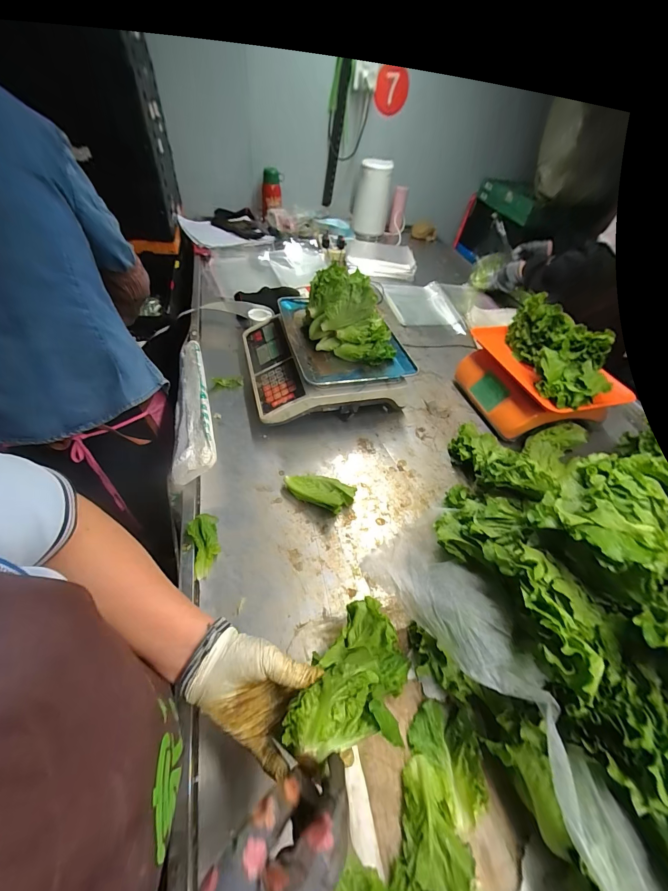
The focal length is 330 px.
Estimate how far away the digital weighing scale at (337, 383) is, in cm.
74.9
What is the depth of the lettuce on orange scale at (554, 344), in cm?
67.5
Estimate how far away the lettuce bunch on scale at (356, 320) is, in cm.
64.7
